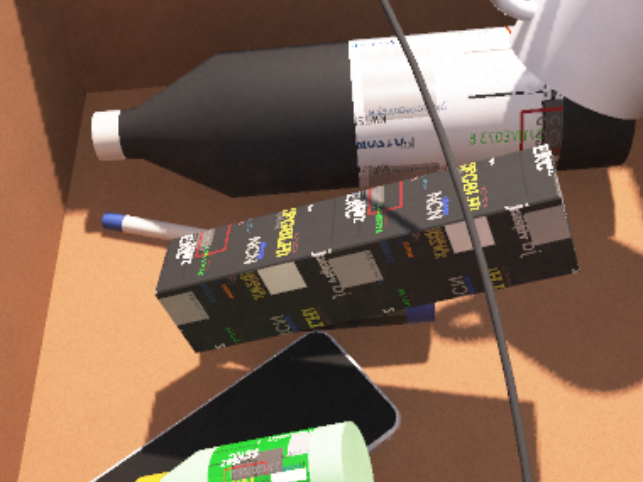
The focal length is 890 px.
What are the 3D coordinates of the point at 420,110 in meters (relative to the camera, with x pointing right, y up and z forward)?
(0.055, 0.072, 0.492)

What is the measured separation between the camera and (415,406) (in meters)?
0.47

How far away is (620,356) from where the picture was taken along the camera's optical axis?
0.47 metres

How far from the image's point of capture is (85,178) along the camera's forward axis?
1.917 ft

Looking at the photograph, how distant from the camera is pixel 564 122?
1.616ft

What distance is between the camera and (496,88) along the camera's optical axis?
48.9cm

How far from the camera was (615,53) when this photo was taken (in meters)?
0.41

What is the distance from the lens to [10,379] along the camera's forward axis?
46.2 cm

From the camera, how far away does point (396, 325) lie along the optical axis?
1.630 ft

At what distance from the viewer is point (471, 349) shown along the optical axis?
484mm
